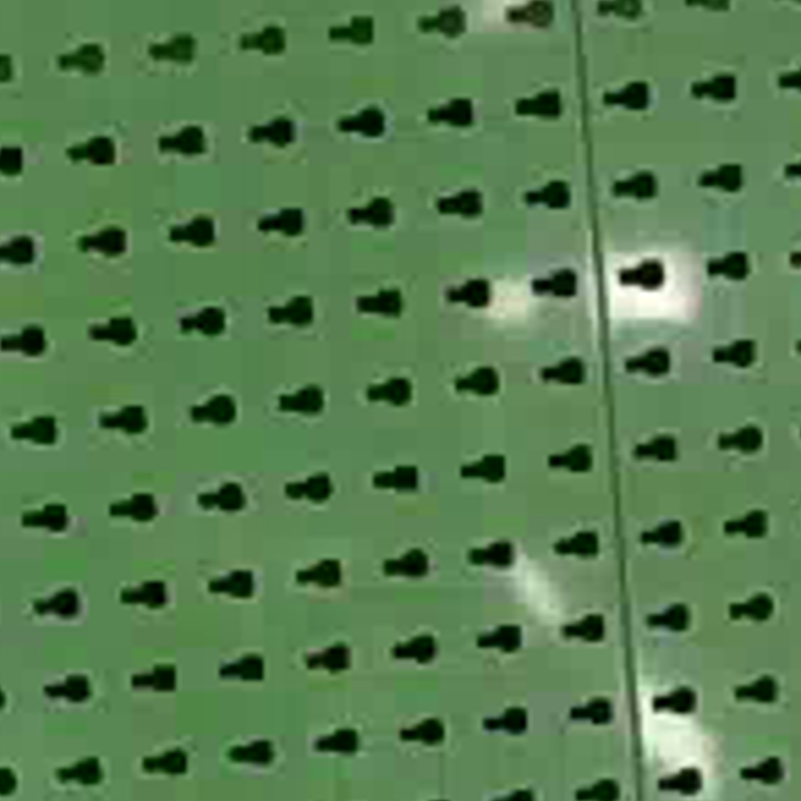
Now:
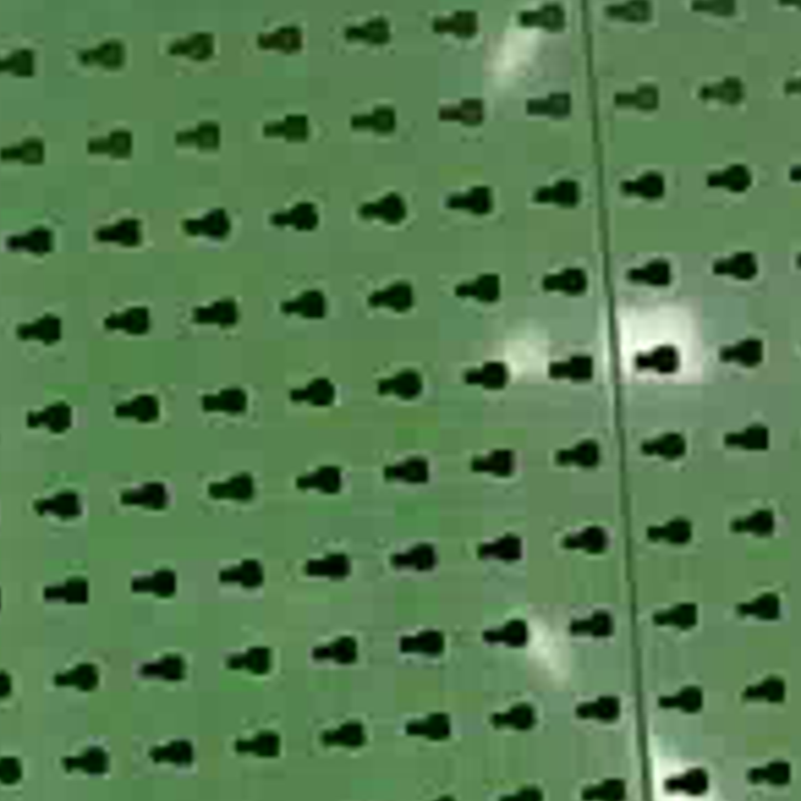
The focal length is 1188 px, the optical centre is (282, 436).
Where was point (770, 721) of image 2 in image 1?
[759, 640]
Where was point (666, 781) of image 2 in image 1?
[654, 702]
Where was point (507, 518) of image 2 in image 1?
[492, 438]
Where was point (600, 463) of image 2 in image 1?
[586, 381]
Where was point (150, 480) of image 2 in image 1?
[128, 404]
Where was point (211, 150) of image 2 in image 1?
[184, 66]
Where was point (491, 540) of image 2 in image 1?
[475, 461]
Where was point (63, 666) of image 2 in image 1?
[43, 595]
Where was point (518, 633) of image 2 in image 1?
[504, 556]
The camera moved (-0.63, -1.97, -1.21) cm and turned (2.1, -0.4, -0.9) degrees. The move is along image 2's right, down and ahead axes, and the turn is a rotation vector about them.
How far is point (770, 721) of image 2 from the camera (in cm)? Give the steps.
Match in image 1: (759, 640)
Lens distortion: small
Without the rotation = (759, 640) rotated by (-2.1, 0.4, 0.9) degrees = (768, 693)
Parallax in y = 693 - 721 = -28 px
Pixels from centre = 693 - 436 = 257 px
Depth = (focal length × move down - pixels from centre × move ahead) / parallax = (1188 × (-1.97) - 257 × (-1.21)) / (-28) = (-2340.36 - (-310.97)) / (-28) = -2029.39 / (-28) = 72.5 cm
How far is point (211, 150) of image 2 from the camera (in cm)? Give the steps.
Match in image 1: (184, 66)
Lens distortion: small
Without the rotation = (184, 66) rotated by (-2.1, 0.4, 0.9) degrees = (199, 112)
Parallax in y = 112 - 150 = -38 px
Pixels from centre = 112 - 436 = -324 px
Depth = (focal length × move down - pixels from centre × move ahead) / parallax = (1188 × (-1.97) - (-324) × (-1.21)) / (-38) = (-2340.36 - 392.04) / (-38) = -2732.4 / (-38) = 71.9 cm
